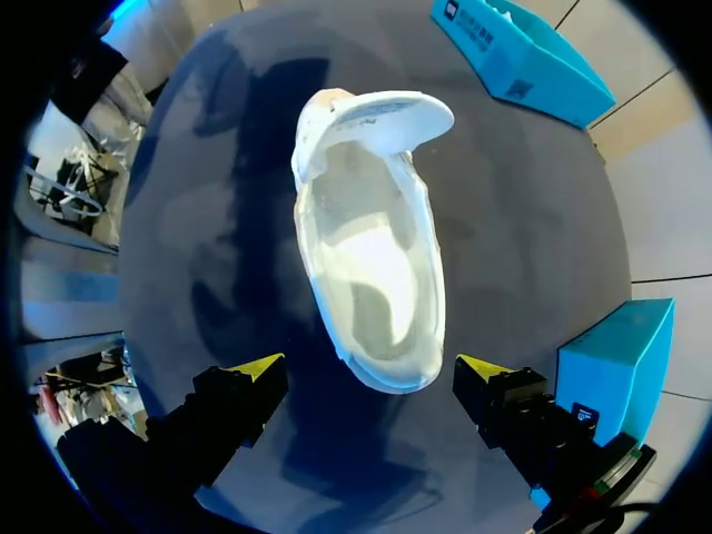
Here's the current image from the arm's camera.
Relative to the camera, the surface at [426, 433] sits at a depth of 8.8 in.
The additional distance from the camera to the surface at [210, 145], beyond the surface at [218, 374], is 6.2 in.
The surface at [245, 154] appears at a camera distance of 9.1 in.
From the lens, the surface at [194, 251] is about 8.6 in away.
